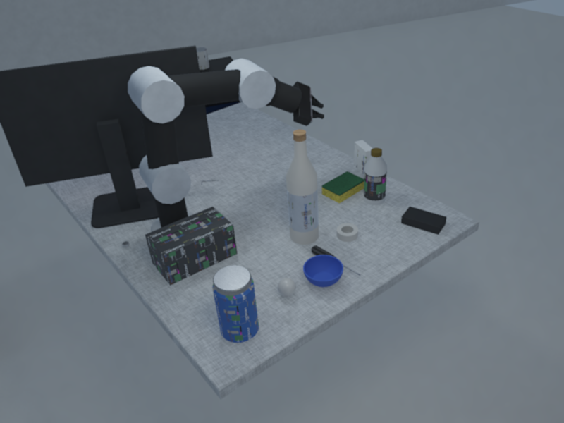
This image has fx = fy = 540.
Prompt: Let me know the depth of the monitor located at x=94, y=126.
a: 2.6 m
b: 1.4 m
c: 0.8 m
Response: b

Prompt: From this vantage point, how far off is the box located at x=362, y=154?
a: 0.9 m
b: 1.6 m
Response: b

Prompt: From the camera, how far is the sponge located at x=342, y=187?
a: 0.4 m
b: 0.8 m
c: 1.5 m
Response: c

